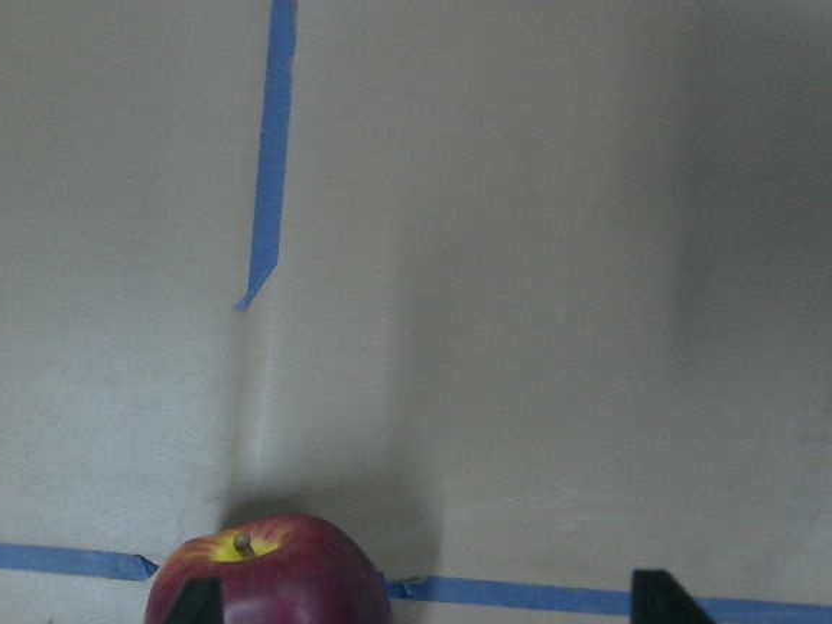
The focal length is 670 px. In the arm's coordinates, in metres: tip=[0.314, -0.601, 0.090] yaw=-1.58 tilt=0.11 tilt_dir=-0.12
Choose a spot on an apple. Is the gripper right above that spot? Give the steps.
Apple: pixel (276, 607)
Going straight down, the gripper lands at: (402, 501)
Offset right in the picture ≈ -0.040 m
Offset up in the picture ≈ -0.018 m
Picture right, in the arm's axes = (cos(yaw), sin(yaw)) = (cos(-1.58), sin(-1.58)) = (-0.009, -1.000)
Picture up, in the arm's axes = (-sin(yaw), cos(yaw)) = (1.000, -0.009)
Move = offset right × picture right + offset up × picture up = -0.040 × (-0.009, -1.000) + (-0.018) × (1.000, -0.009) = (-0.018, 0.040) m
New position = tip + move = (0.314, -0.601) + (-0.018, 0.040) = (0.296, -0.561) m
Distance to move = √((-0.018)² + 0.040²) = 0.044 m
Lined up (within 0.02 m)? 0.044 ≥ 0.02, so no
